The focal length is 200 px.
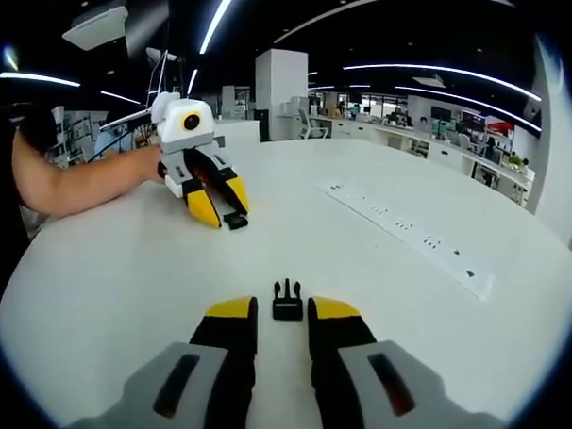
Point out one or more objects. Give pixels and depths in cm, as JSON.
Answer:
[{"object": "long white power strip", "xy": [412, 237], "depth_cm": 18.7}]

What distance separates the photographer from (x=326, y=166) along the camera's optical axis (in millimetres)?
409

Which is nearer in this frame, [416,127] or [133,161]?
[133,161]

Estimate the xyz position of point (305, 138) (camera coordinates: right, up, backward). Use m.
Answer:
(0.319, 1.246, -3.080)

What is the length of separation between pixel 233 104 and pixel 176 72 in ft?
13.406

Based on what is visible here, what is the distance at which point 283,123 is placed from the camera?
4.258m

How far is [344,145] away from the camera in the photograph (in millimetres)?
660

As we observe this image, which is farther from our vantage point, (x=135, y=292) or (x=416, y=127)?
(x=416, y=127)

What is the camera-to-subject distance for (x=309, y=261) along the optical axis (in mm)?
163

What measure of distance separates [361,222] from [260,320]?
15.6 cm

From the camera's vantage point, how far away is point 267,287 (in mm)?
139

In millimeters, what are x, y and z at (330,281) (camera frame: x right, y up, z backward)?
(34, -51, -143)

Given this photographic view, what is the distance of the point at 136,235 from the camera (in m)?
0.187

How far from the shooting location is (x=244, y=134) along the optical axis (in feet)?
6.350

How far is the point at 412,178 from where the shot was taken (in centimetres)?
36.9

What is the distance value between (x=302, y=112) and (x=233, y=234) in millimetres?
3446

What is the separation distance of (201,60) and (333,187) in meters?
5.649

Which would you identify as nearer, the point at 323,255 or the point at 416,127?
the point at 323,255
